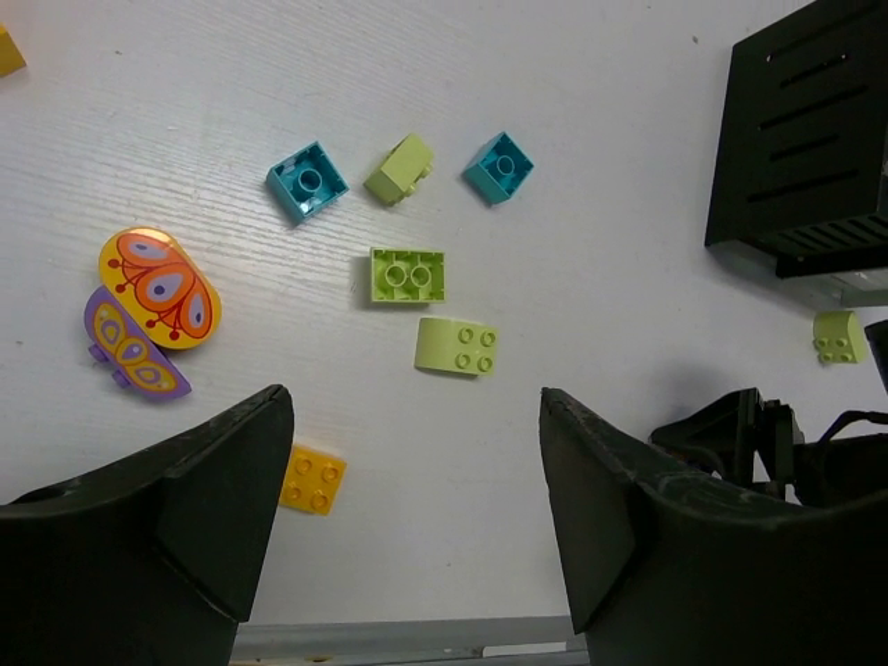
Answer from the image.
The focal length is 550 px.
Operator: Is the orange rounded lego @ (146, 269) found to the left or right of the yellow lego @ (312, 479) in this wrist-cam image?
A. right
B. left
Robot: B
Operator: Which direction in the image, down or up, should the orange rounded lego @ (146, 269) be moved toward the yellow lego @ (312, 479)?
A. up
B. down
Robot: B
